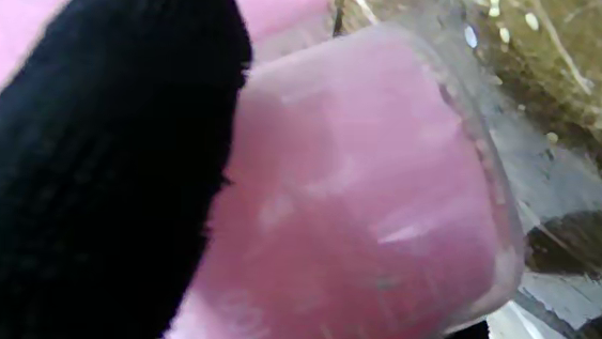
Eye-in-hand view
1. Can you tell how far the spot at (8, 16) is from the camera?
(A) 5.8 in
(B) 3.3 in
A
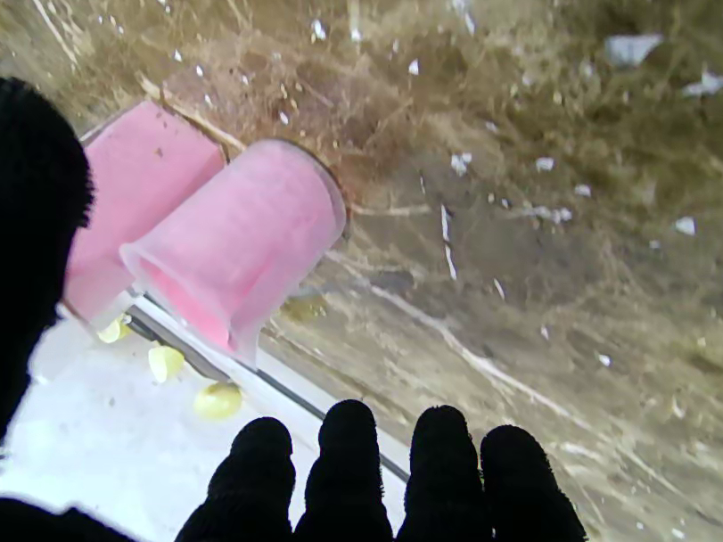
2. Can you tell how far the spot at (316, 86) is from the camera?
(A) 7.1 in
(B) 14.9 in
A
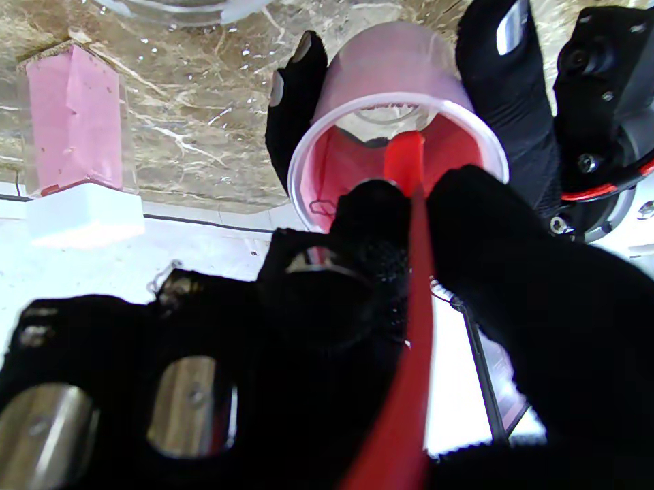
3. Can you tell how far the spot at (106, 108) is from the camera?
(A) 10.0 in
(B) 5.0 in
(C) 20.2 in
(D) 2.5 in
A
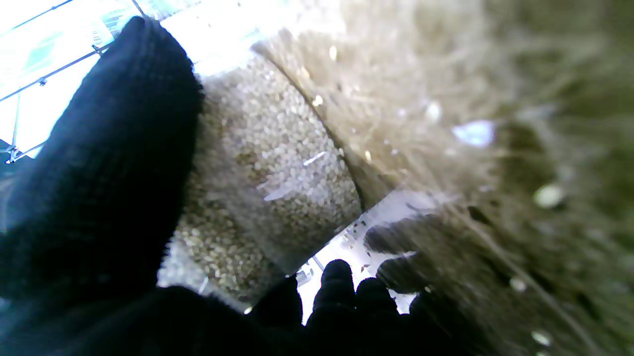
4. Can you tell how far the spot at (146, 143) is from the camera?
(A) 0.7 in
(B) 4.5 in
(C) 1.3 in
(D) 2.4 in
D
